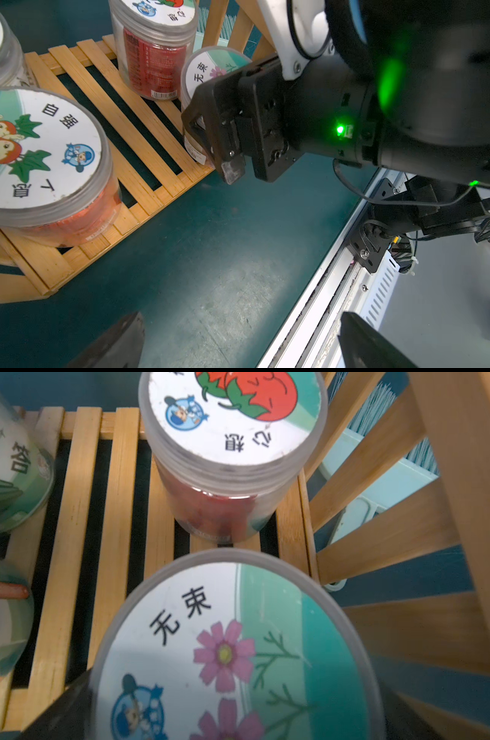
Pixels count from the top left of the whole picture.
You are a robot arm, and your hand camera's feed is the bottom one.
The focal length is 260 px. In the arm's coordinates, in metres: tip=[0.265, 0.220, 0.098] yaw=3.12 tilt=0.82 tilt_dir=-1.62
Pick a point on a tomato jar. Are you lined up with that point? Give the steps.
Tomato jar: at (232, 397)
Spot straight below the gripper: (217, 684)
Offset right in the image ≈ 0.005 m
Offset up in the image ≈ 0.106 m
Image right, in the arm's axes = (cos(yaw), sin(yaw)) = (cos(3.12), sin(3.12)) = (-1.000, 0.022)
Image up, in the arm's axes = (-sin(yaw), cos(yaw)) = (-0.022, -1.000)
Move = offset right * image right + offset up * image up = 0.005 * (-1.000, 0.022) + 0.106 * (-0.022, -1.000) = (-0.007, -0.106) m
Target = tip + move = (0.265, 0.220) + (-0.007, -0.106) = (0.258, 0.114) m
Distance to move = sqrt((-0.007)^2 + (-0.106)^2) = 0.106 m
Lined up (within 0.02 m)? 0.106 >= 0.02, so no
